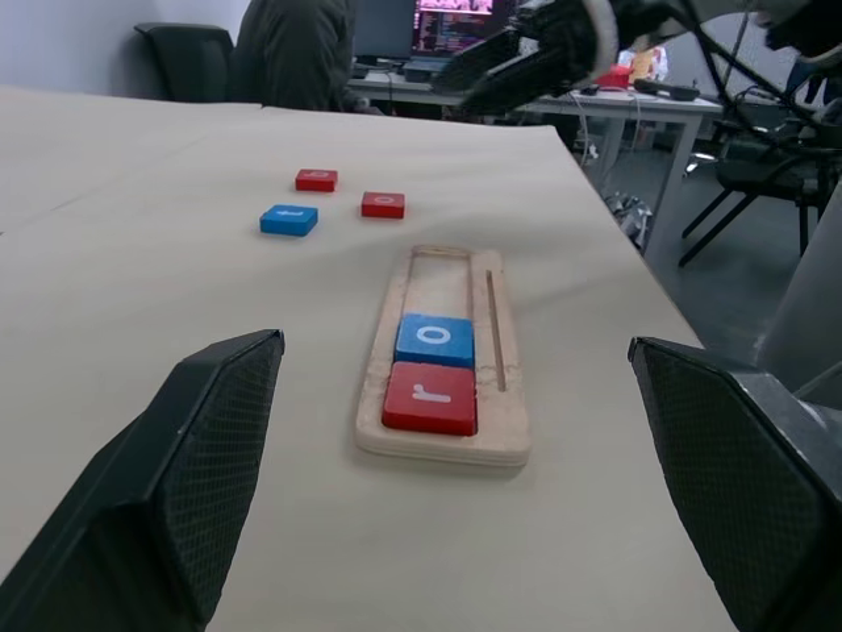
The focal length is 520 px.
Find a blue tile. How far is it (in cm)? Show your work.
Location: (428, 339)
Opposite edges: (397, 336), (472, 343)
Apparent size = √((472 − 397)² + (343 − 336)²) = 75 px
Physical size ≈ 2.9 cm
Distance = focal length × physical size / apparent size = 520 × 2.9 / 75 = 20.1 cm
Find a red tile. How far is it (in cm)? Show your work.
Location: (430, 398)
Opposite edges: (387, 394), (475, 403)
Apparent size = √((475 − 387)² + (403 − 394)²) = 88 px
Physical size ≈ 2.9 cm
Distance = focal length × physical size / apparent size = 520 × 2.9 / 88 = 17.1 cm
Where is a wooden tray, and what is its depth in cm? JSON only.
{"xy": [478, 295], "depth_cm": 24.3}
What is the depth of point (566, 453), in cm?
16.9
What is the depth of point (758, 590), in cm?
6.5
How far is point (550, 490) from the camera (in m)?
0.156
